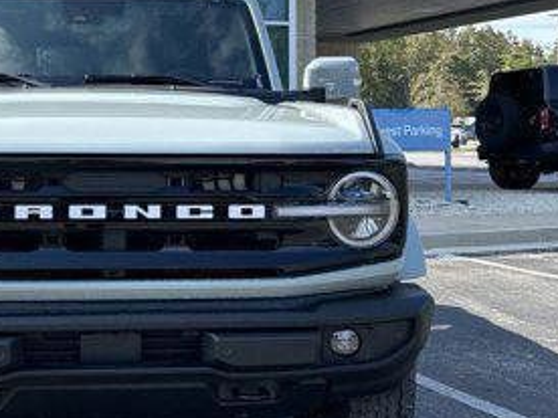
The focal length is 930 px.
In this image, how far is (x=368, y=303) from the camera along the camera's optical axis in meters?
3.04

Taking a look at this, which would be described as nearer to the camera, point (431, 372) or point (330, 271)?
point (330, 271)

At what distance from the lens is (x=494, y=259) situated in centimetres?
975

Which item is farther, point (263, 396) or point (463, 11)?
point (463, 11)

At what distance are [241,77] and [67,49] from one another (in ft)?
2.71

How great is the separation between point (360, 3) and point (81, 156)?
24127mm

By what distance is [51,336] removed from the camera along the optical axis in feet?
8.88

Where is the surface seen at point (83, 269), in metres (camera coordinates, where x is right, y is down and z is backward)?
(-0.59, 0.19, -2.80)

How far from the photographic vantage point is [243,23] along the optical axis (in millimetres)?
4558

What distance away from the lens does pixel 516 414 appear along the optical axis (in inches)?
188

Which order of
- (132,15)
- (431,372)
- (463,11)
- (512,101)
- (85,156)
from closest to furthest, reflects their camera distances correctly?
(85,156), (132,15), (431,372), (512,101), (463,11)

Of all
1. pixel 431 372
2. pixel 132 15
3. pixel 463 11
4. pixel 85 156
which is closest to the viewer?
pixel 85 156

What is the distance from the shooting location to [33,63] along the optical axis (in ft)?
13.5

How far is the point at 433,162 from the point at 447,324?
23.5 meters

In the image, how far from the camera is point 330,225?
3048mm

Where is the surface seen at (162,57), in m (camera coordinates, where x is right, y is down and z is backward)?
(-0.54, -0.71, -4.29)

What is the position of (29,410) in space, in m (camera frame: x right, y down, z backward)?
(-0.75, 0.61, -2.79)

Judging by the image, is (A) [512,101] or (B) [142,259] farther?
(A) [512,101]

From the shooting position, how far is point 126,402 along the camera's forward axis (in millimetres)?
2821

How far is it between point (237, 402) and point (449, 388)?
2.49 m

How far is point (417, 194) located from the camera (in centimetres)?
1515

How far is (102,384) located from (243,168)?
0.79m

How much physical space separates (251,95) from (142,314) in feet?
4.79
